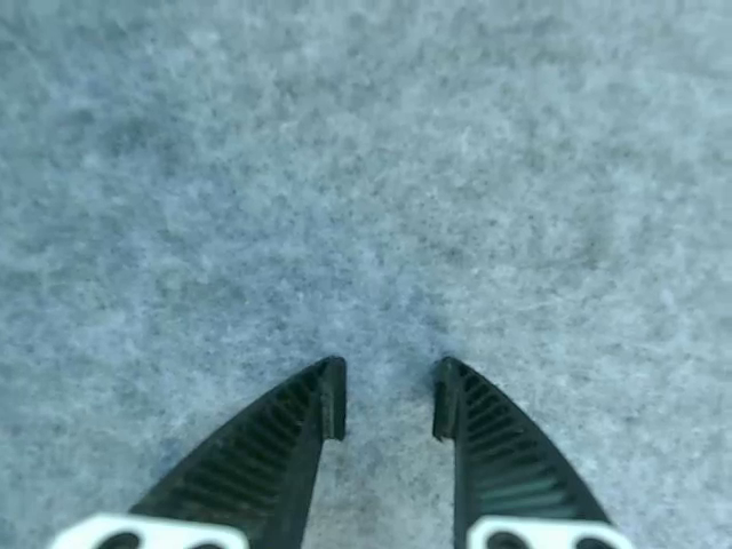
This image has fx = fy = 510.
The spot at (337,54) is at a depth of 10.5 centimetres.
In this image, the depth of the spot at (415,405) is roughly 12.0 centimetres.
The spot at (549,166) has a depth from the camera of 11.0 centimetres.
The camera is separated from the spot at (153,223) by 11.0 centimetres.
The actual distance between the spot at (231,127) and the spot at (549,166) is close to 6.7 centimetres.
